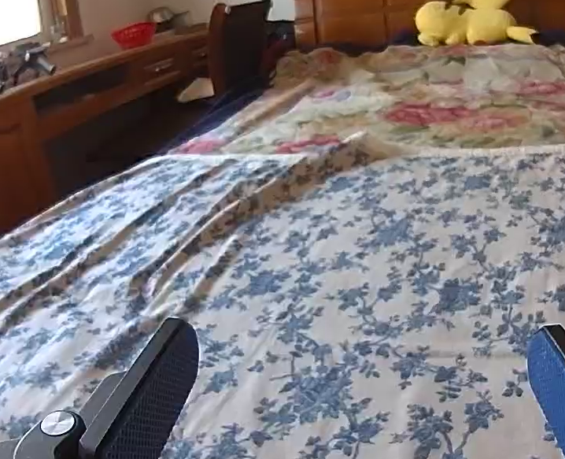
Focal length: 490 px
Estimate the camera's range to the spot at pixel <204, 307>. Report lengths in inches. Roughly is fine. About 22in from the camera.
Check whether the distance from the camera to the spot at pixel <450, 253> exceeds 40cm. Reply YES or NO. YES
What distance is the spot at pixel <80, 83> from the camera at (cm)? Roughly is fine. Looks like 159cm.
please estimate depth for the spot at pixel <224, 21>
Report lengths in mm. The spot at pixel <224, 21> sits about 1451mm away.
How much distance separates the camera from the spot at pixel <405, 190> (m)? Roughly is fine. 0.75m from the camera.
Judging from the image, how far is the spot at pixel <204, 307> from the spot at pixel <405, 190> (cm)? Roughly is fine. My estimate is 38cm.
